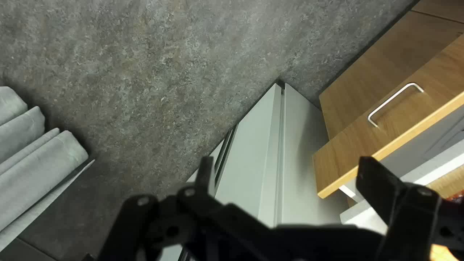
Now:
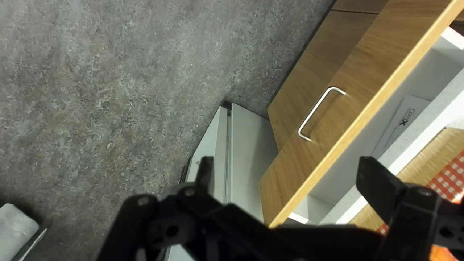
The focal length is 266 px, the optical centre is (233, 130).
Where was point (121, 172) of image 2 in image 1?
[167, 125]
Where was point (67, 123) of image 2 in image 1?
[131, 71]
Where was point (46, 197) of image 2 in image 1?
[98, 132]
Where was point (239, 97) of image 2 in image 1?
[293, 79]
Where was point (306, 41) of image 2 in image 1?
[373, 36]
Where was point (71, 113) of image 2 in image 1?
[136, 62]
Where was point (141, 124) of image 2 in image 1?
[196, 85]
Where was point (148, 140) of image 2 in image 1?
[198, 101]
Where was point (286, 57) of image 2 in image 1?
[349, 49]
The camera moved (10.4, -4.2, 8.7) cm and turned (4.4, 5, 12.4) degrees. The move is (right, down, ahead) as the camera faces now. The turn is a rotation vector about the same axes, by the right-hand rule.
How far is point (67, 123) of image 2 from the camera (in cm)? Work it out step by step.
In image 1: (131, 71)
Lens distortion: small
Corrected for the turn = (131, 71) rotated by (-4.4, -5, -12.4) degrees = (96, 116)
Disparity in x = 96 − 67 = 29 px
Pixels from centre = 96 − 233 = -137 px
Depth = (focal length × move right − pixels from centre × move ahead) / disparity = (266 × 10.4 − (-137) × 8.7) / 29 = (2766.4 − (-1191.9)) / 29 = 3958.3 / 29 = 136.5 cm
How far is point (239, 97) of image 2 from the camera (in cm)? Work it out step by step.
In image 1: (293, 79)
Lens distortion: small
Corrected for the turn = (293, 79) rotated by (-4.4, -5, -12.4) degrees = (259, 91)
Disparity in x = 259 − 239 = 20 px
Pixels from centre = 259 − 233 = 26 px
Depth = (focal length × move right − pixels from centre × move ahead) / disparity = (266 × 10.4 − 26 × 8.7) / 20 = (2766.4 − 226.2) / 20 = 2540.2 / 20 = 127.0 cm
